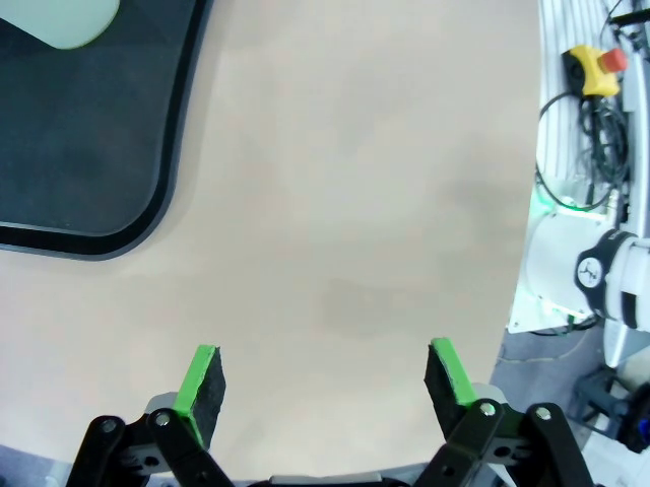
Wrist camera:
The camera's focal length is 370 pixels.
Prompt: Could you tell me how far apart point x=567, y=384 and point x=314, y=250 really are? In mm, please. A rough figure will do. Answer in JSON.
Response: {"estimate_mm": 1918}

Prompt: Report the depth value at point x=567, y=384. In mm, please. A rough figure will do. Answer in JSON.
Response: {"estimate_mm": 1524}

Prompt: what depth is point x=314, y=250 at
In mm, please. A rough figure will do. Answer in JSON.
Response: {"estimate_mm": 260}

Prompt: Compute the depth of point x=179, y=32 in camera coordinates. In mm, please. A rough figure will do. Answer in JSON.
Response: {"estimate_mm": 203}

